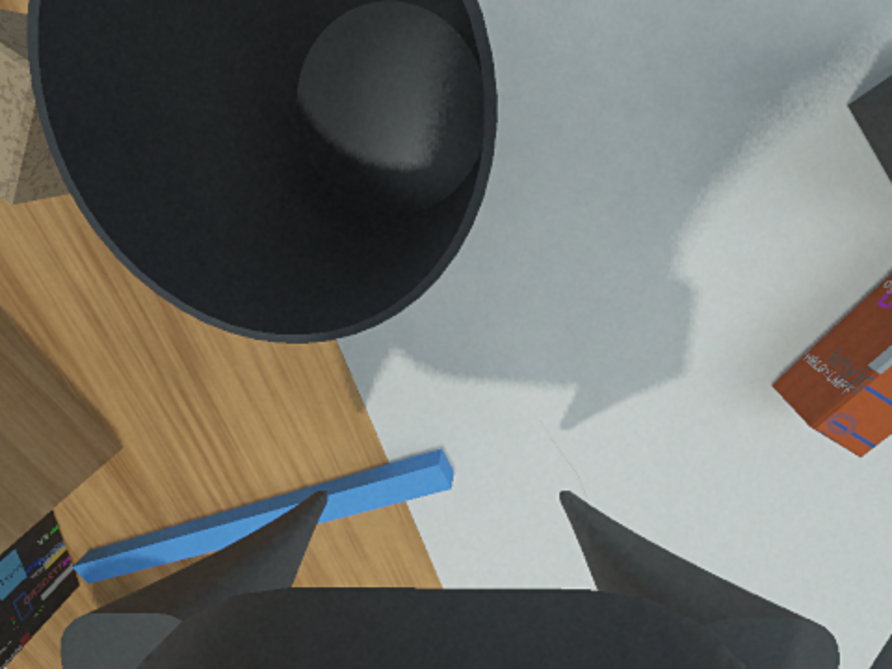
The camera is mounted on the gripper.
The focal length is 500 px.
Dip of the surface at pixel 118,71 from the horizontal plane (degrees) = 88
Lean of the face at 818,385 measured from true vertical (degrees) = 0
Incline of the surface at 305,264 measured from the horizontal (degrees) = 88
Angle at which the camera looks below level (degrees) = 65
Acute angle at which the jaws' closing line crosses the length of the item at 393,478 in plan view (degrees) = 24
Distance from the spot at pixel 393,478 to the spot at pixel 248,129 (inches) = 4.7
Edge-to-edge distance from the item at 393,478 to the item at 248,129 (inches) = 3.3
